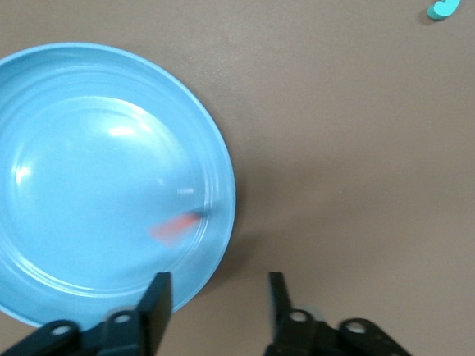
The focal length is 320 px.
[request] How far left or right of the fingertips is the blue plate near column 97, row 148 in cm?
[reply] Best guess: 9.0 cm left.
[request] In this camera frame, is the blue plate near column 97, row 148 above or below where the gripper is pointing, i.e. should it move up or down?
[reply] Go up.
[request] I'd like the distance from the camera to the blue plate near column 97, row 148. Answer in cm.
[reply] Approximately 22.4 cm.
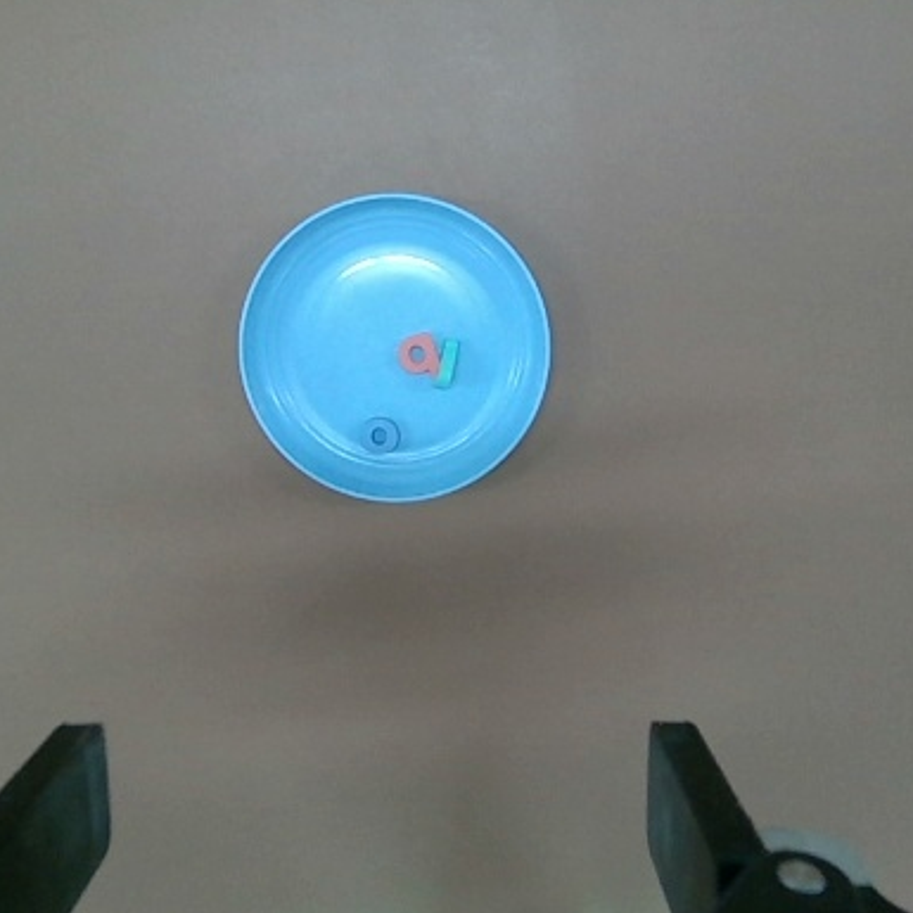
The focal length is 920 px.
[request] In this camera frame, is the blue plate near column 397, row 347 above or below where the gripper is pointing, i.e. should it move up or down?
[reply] Go up.
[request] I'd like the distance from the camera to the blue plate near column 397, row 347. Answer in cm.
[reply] Approximately 60.3 cm.
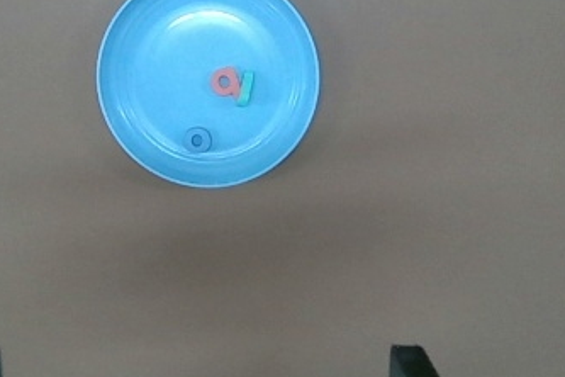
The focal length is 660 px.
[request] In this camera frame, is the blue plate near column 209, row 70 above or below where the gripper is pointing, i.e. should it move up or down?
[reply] Go up.
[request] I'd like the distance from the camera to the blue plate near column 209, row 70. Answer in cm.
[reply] Approximately 60.2 cm.
